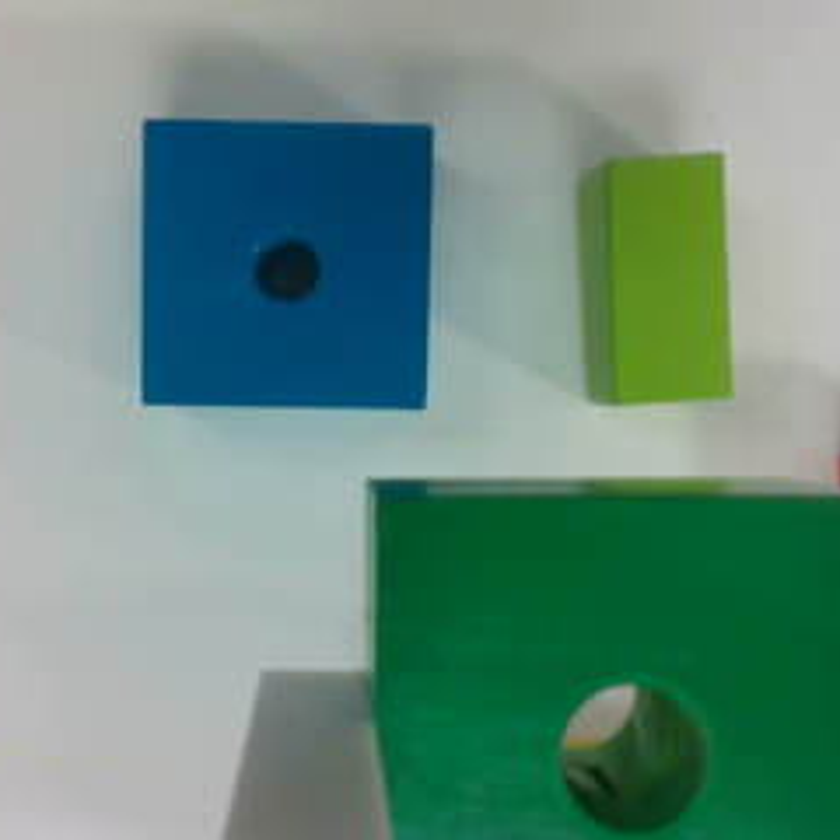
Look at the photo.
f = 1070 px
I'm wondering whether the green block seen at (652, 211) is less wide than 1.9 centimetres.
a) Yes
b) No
b) No
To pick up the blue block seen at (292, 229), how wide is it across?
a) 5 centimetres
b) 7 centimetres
b) 7 centimetres
